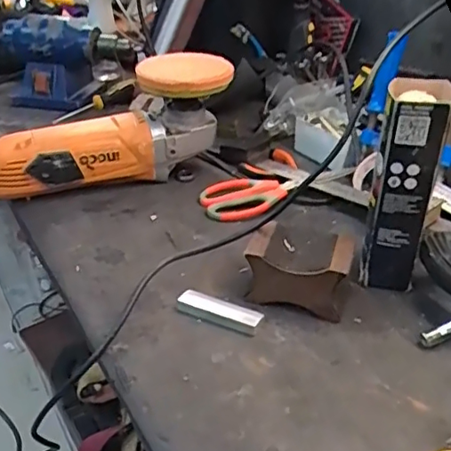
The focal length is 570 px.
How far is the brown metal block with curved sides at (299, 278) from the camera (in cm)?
54.5
